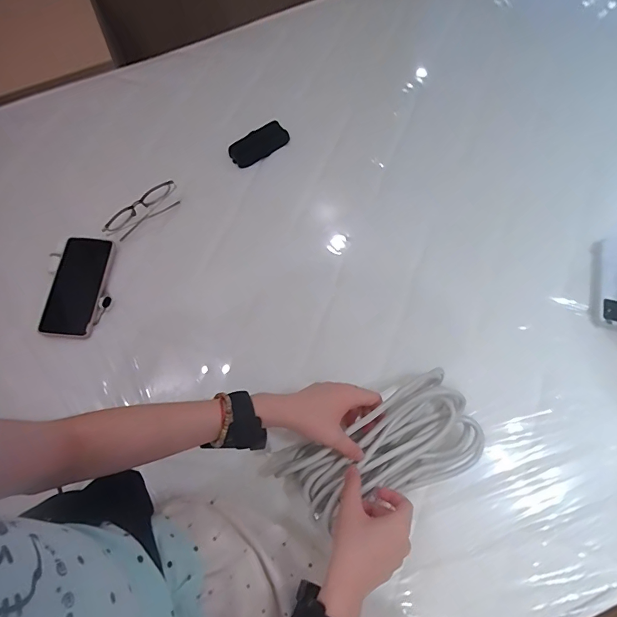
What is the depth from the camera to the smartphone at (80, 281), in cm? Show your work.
Edges: (98, 239), (66, 337)
Physical size across the line of sight ≈ 16.4 cm
Size in pixels = √((98 − 66)² + (337 − 239)²) = 103 px
Focal length ≈ 410 px
Depth = focal length × physical size / size in pixels = 410 × 16.4 / 103 = 65.3 cm
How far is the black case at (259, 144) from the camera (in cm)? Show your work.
Edges: (233, 162), (286, 130)
Physical size across the line of sight ≈ 11.7 cm
Size in pixels = √((286 − 233)² + (162 − 130)²) = 62 px
Depth = focal length × physical size / size in pixels = 410 × 11.7 / 62 = 77.4 cm
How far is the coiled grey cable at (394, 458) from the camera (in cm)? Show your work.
Edges: (300, 495), (466, 403)
Physical size across the line of sight ≈ 21.9 cm
Size in pixels = √((466 − 300)² + (495 − 403)²) = 190 px
Depth = focal length × physical size / size in pixels = 410 × 21.9 / 190 = 47.3 cm
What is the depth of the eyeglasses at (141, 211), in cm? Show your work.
Edges: (103, 234), (176, 186)
Physical size across the line of sight ≈ 14.7 cm
Size in pixels = √((176 − 103)² + (234 − 186)²) = 87 px
Depth = focal length × physical size / size in pixels = 410 × 14.7 / 87 = 69.3 cm
